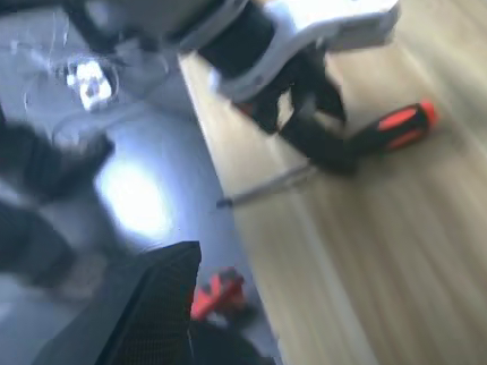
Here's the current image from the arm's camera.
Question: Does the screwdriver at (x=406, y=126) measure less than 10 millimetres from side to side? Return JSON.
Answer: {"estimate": false}

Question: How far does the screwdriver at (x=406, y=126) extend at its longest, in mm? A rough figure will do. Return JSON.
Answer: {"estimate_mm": 71}

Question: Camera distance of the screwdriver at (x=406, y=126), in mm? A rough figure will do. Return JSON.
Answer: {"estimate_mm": 329}

